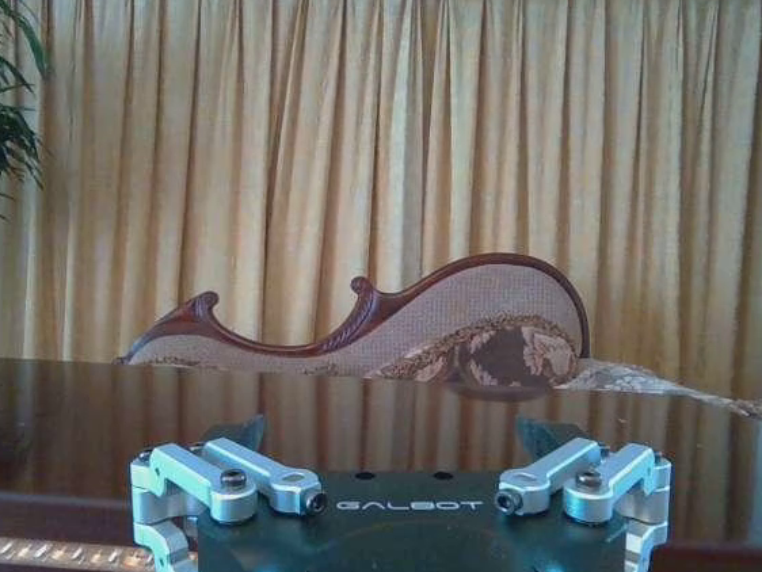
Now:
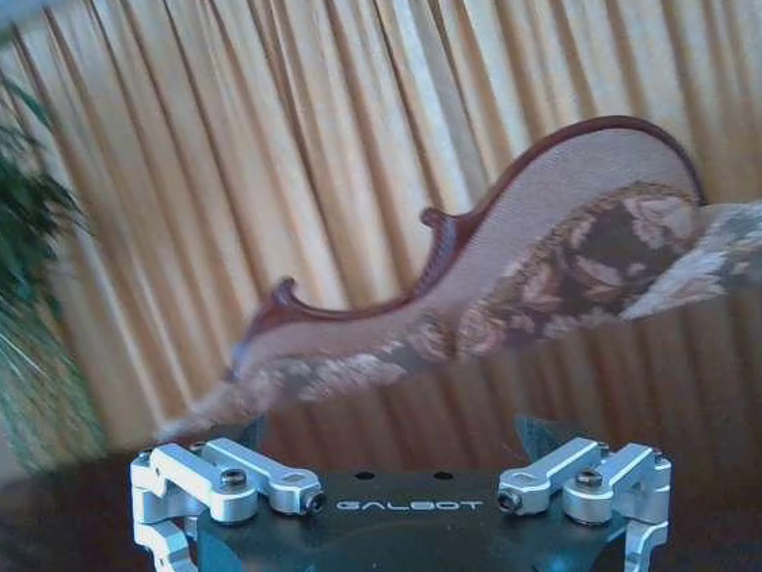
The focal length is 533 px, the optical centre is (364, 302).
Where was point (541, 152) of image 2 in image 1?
[471, 266]
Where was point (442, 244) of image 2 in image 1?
[362, 313]
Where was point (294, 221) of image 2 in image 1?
[238, 248]
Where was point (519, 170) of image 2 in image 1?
[449, 274]
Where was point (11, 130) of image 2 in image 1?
[3, 60]
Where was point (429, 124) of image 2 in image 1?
[388, 210]
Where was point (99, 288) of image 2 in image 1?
[22, 239]
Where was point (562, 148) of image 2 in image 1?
[488, 269]
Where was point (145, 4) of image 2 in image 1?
[181, 12]
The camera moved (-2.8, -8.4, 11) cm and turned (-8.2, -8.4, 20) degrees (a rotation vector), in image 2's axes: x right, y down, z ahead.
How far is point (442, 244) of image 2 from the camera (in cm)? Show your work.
In image 1: (362, 313)
Lens distortion: small
Without the rotation = (362, 313) rotated by (8.2, 8.4, -20) degrees = (430, 224)
Disparity in y = 224 - 244 = -20 px
Pixels from centre = 224 - 302 = -78 px
Depth = (focal length * move down - pixels from centre * move ahead) / disparity = (533 * (-8.4) - (-78) * 11) / (-20) = (-4477.2 - (-858)) / (-20) = -3619.2 / (-20) = 181.0 cm
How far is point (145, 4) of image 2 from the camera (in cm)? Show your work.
In image 1: (181, 12)
Lens distortion: small
Without the rotation = (181, 12) rotated by (8.2, 8.4, -20) degrees = (150, -3)
Disparity in y = -3 - 4 = -7 px, too small to triangulate
Depth by eye: about 229.7 cm
